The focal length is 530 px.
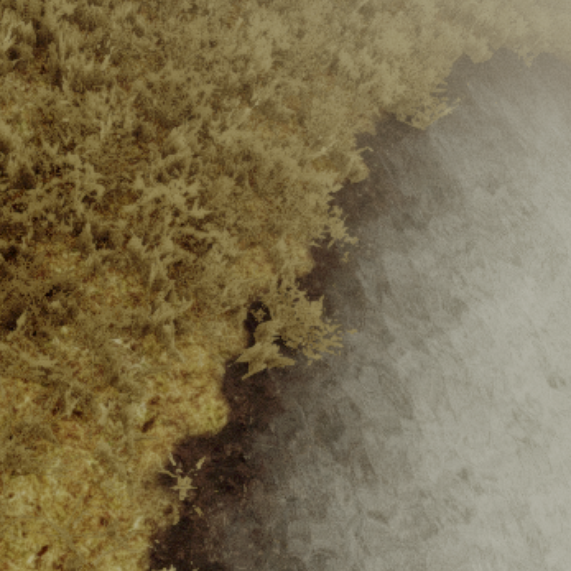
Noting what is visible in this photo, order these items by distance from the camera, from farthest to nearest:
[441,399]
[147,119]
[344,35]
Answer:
1. [344,35]
2. [441,399]
3. [147,119]

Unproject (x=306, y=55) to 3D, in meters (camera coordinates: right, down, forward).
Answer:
(0.25, -2.66, 6.14)

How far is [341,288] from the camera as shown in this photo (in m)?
5.42

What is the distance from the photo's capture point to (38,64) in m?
4.81

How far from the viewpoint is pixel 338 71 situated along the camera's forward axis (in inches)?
263

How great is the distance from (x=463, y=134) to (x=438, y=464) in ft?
16.4

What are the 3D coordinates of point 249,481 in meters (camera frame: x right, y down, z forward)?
(-0.28, 1.53, 4.08)

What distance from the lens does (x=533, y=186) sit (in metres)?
8.32

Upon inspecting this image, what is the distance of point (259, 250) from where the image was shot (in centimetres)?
507

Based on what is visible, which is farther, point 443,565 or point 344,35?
point 344,35

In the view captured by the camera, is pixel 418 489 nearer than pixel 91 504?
No

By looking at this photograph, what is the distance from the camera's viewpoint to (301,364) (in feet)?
15.7

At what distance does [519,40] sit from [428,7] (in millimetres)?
2933

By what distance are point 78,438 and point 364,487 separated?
96.2 inches

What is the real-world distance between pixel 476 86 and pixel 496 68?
1020 mm

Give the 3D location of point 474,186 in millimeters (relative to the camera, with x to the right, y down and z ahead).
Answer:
(2677, -1390, 7480)

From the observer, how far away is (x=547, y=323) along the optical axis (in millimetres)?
7019

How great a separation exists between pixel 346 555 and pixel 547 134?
8093 mm

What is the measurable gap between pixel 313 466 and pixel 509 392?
2.89 metres

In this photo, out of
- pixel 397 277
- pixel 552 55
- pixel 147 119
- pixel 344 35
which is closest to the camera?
pixel 147 119

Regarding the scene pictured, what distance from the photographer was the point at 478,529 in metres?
5.05

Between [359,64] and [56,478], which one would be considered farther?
[359,64]

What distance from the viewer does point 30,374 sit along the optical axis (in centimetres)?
350
